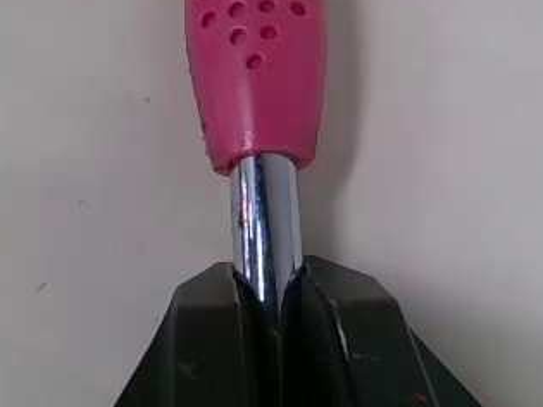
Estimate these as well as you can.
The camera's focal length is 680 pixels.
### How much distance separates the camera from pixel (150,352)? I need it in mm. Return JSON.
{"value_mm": 74}

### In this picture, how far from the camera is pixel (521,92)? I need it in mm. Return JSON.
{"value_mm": 113}

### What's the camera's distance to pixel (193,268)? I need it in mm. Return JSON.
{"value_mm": 101}

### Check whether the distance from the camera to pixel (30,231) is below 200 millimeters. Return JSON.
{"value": true}

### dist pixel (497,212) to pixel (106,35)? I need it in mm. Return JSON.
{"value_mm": 69}

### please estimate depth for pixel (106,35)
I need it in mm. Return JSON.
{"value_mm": 114}

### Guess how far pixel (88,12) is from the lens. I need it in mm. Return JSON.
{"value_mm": 115}

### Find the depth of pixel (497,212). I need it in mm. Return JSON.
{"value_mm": 105}

